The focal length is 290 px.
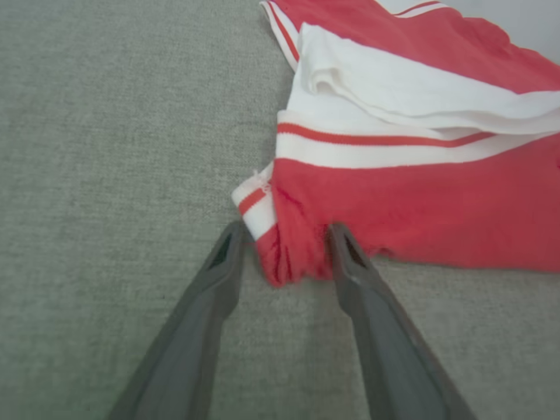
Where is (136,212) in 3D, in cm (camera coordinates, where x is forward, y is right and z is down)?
(9.7, -4.9, 0.1)

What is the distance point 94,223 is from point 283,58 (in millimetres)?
133

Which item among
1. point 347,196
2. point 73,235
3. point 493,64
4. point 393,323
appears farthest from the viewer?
point 493,64

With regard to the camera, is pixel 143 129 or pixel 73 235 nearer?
pixel 73 235

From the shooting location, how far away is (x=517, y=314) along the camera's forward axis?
117 millimetres

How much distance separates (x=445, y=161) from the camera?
12.6cm

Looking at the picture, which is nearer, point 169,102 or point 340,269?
point 340,269

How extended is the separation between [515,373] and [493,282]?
36 millimetres

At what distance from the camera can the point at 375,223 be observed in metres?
0.11

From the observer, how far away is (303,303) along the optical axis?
9.7cm

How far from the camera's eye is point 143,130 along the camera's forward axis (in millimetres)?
114

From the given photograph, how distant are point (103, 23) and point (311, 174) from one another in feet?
0.45

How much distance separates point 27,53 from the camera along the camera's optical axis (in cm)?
12.2

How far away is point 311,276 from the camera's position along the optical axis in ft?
0.33

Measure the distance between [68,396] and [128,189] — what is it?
65mm

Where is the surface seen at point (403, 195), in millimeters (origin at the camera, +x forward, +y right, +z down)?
(116, 51, -6)

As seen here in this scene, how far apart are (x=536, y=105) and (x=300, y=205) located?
0.12 metres

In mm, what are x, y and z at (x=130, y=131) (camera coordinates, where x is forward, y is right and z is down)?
(113, -59, -31)

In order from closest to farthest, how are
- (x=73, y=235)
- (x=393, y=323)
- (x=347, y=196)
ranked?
(x=393, y=323) < (x=73, y=235) < (x=347, y=196)

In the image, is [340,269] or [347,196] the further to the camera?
[347,196]

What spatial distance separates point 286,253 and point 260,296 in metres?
0.02

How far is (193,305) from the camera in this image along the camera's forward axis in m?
0.07

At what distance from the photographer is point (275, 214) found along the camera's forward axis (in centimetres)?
10.2
